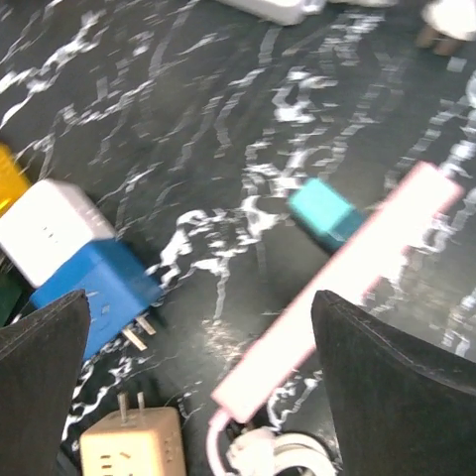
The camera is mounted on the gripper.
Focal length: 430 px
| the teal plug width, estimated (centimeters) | 4 |
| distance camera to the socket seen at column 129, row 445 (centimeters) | 28 |
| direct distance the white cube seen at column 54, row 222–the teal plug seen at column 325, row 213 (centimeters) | 18 |
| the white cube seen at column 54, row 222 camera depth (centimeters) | 30 |
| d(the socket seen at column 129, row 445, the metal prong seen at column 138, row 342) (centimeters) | 8 |
